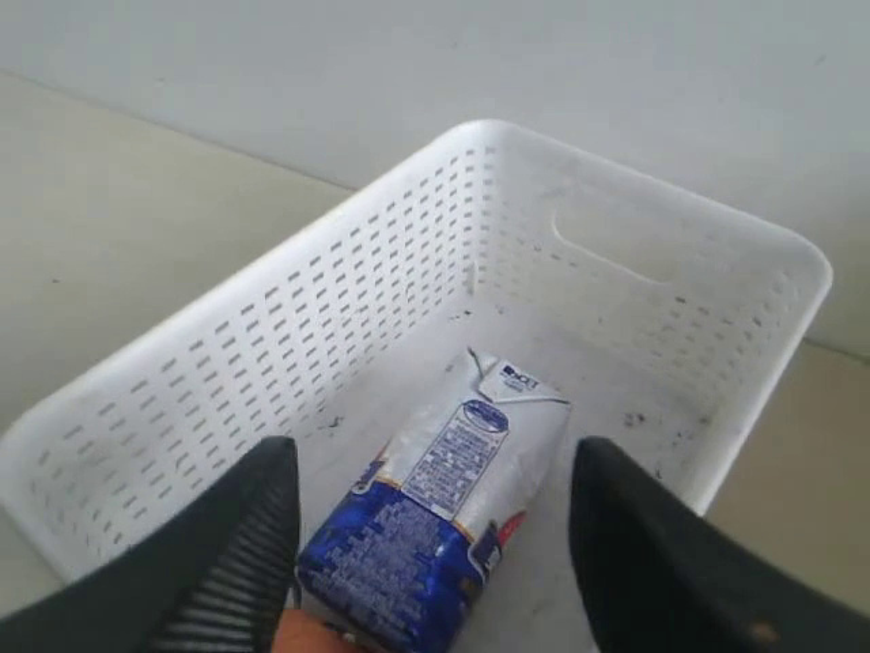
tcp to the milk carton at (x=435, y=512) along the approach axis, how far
About 5.9 cm.
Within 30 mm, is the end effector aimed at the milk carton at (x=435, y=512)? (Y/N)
N
